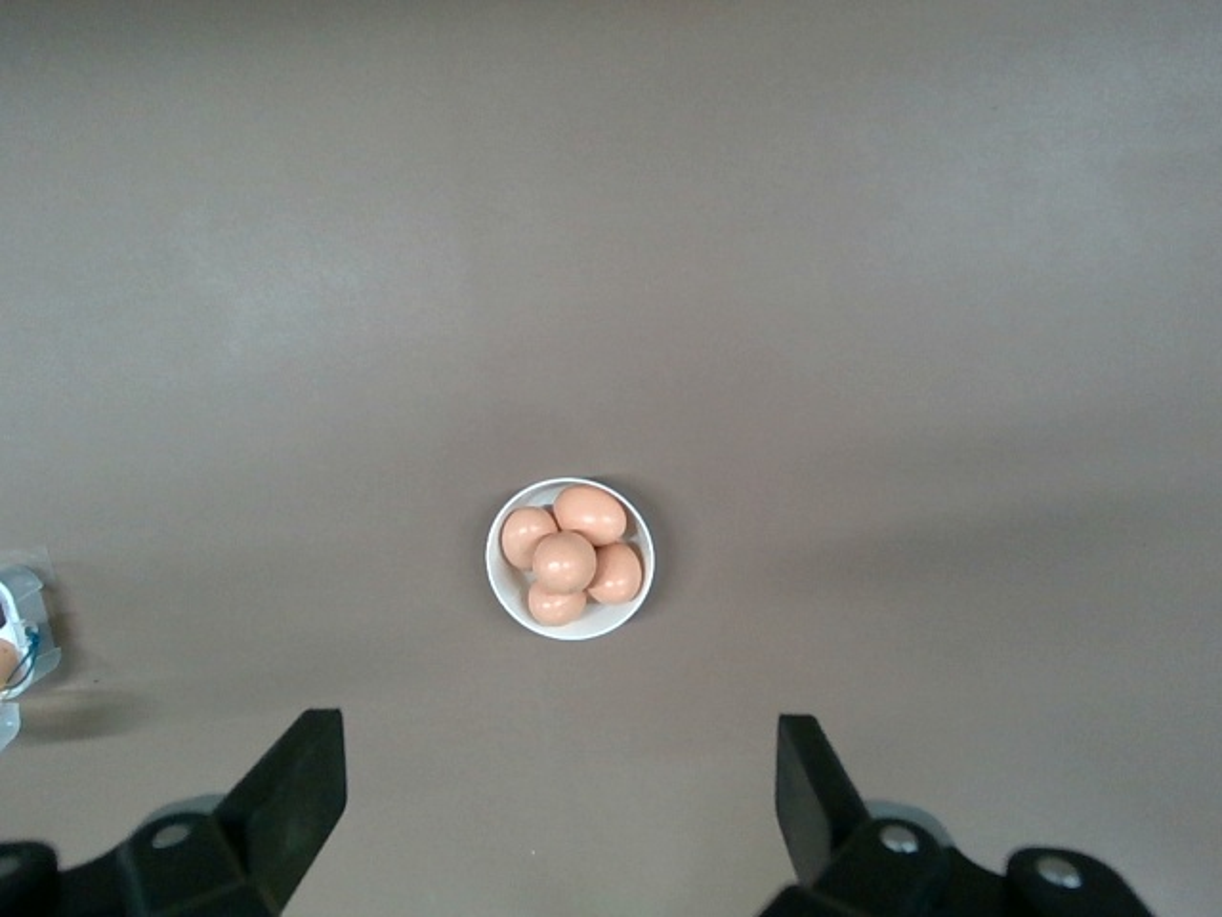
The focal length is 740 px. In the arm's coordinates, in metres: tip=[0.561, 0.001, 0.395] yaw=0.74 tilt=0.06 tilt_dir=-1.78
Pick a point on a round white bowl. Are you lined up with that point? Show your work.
Round white bowl: pixel (510, 583)
Spot straight below the gripper: (621, 462)
Offset right in the picture ≈ -0.080 m
Offset up in the picture ≈ -0.084 m
Picture right, in the arm's axes = (cos(yaw), sin(yaw)) = (cos(0.74), sin(0.74)) = (0.738, 0.674)
Picture up, in the arm's axes = (-sin(yaw), cos(yaw)) = (-0.674, 0.738)
Move = offset right × picture right + offset up × picture up = -0.080 × (0.738, 0.674) + (-0.084) × (-0.674, 0.738) = (-0.002, -0.116) m
New position = tip + move = (0.561, 0.001) + (-0.002, -0.116) = (0.559, -0.115) m
Length of the move = √((-0.002)² + (-0.116)²) = 0.116 m
Lined up (within 0.02 m)? 0.116 ≥ 0.02, so no
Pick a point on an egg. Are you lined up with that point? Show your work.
Egg: pixel (587, 511)
Spot straight below the gripper: (621, 462)
Offset right in the picture ≈ -0.022 m
Offset up in the picture ≈ -0.027 m
Picture right, in the arm's axes = (cos(yaw), sin(yaw)) = (cos(0.74), sin(0.74)) = (0.738, 0.674)
Picture up, in the arm's axes = (-sin(yaw), cos(yaw)) = (-0.674, 0.738)
Move = offset right × picture right + offset up × picture up = -0.022 × (0.738, 0.674) + (-0.027) × (-0.674, 0.738) = (0.002, -0.035) m
New position = tip + move = (0.561, 0.001) + (0.002, -0.035) = (0.563, -0.034) m
Length of the move = √(0.002² + (-0.035)²) = 0.035 m
Lined up (within 0.02 m)? 0.035 ≥ 0.02, so no
